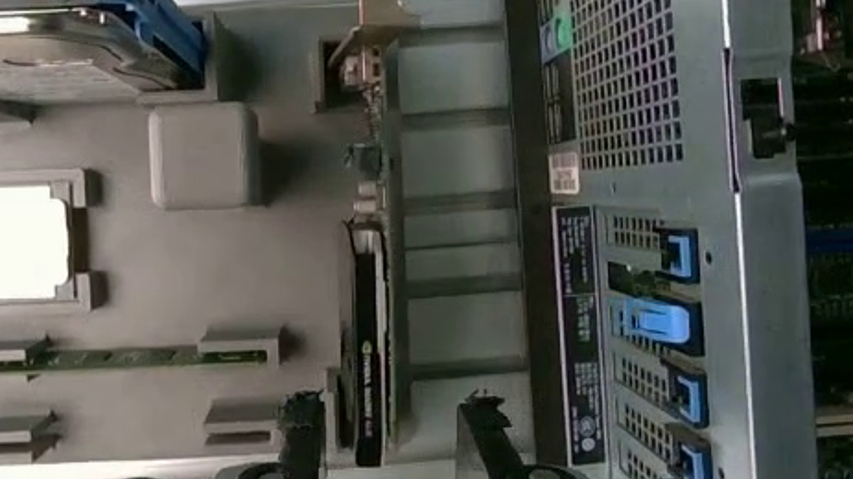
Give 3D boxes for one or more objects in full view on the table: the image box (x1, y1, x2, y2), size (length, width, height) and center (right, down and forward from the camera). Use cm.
- gray component holder: [197, 328, 284, 367]; [3.6, 1.4, 3.0]; [-8.2, 4.6, 32.7] cm

